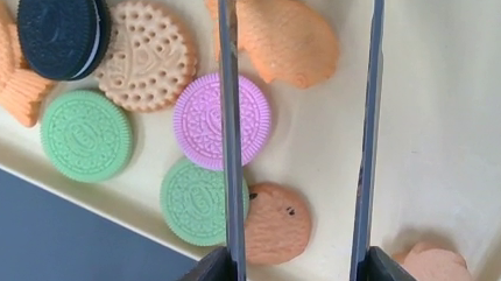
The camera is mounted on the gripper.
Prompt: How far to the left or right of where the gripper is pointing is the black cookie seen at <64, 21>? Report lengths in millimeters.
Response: My estimate is 99 millimeters left.

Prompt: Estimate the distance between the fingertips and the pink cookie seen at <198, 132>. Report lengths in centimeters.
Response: I estimate 8.7 centimeters.

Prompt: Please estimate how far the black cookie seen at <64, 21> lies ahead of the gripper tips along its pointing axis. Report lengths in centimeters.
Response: That'd be 9.8 centimeters.

